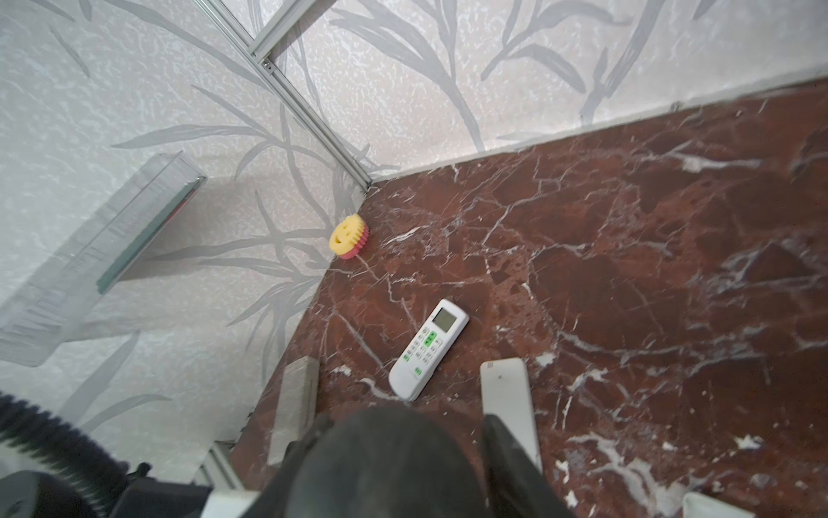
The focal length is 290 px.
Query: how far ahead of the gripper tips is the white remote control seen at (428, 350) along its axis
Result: I'd say 265 mm.
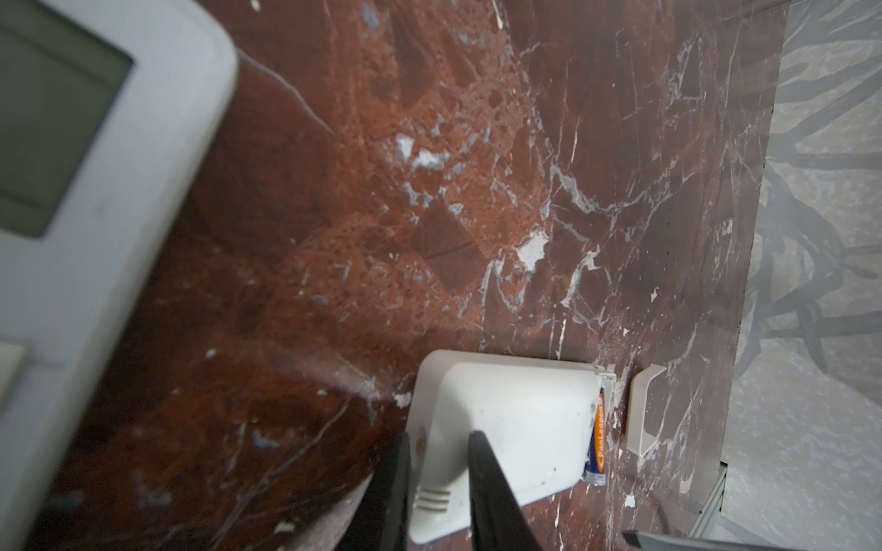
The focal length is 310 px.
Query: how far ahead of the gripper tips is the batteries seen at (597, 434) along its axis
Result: I'd say 39 mm.
